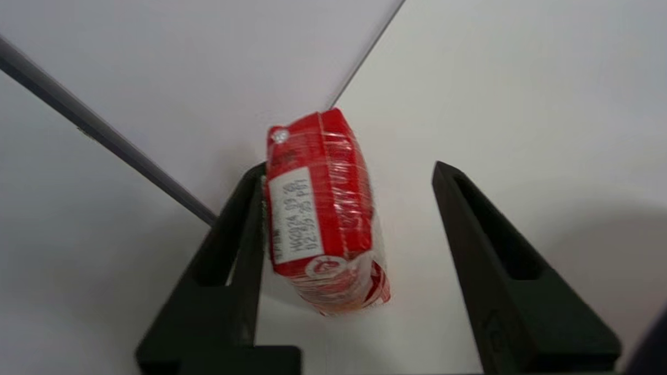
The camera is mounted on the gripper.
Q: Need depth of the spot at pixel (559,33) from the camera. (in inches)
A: Around 9.0 inches
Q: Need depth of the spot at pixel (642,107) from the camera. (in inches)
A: Around 7.7 inches
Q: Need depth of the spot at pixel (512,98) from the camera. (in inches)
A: Around 8.4 inches
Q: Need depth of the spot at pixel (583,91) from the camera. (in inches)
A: Around 8.1 inches
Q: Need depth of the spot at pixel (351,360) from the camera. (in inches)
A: Around 6.5 inches
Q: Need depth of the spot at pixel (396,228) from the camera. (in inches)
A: Around 7.5 inches
